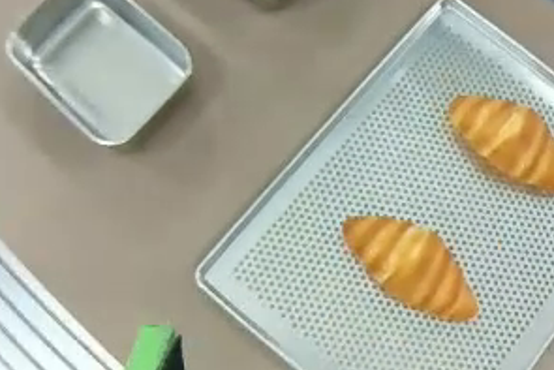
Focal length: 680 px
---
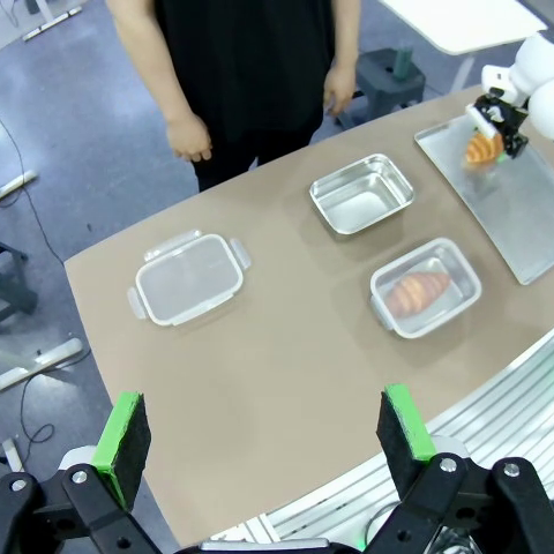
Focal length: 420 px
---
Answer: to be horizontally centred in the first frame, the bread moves left.
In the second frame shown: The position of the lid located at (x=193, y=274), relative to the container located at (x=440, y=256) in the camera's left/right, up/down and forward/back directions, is 0.465 m to the left, 0.033 m down and 0.025 m forward.
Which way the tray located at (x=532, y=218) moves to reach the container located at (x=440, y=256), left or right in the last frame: left.
